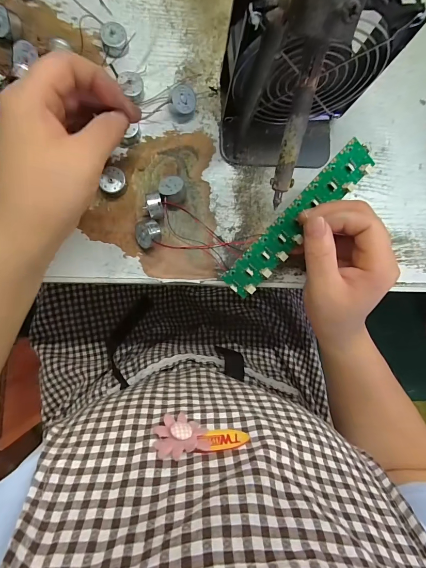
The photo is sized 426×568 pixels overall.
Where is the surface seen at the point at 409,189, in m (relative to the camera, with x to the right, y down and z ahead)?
(0.205, -0.099, 0.307)

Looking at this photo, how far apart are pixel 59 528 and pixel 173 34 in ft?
1.284

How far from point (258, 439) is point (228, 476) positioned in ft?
0.124

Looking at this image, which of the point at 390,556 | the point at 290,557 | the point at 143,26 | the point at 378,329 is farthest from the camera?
the point at 378,329

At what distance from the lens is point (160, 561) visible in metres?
0.143

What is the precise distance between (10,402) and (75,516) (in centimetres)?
57.7

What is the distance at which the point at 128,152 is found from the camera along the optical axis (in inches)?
10.98

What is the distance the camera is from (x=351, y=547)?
161 mm

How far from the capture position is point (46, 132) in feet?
0.568

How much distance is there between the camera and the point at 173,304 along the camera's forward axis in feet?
1.767

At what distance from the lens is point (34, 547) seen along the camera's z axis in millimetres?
149

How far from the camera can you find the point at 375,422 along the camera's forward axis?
11.40 inches

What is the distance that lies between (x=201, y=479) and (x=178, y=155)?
0.862ft

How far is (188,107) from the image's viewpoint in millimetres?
272

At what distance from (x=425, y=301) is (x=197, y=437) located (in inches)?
41.05

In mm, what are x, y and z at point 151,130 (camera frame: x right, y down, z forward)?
(-59, -146, 280)

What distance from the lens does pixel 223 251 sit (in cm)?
28.6

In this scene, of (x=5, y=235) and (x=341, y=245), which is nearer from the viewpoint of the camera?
(x=5, y=235)

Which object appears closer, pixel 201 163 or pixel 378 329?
pixel 201 163

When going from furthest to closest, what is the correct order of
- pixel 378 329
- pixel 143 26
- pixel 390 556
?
pixel 378 329, pixel 143 26, pixel 390 556

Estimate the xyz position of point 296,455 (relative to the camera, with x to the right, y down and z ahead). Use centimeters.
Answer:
(5.8, 11.8, 21.1)

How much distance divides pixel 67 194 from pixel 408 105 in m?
0.347

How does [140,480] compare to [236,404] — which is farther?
[236,404]
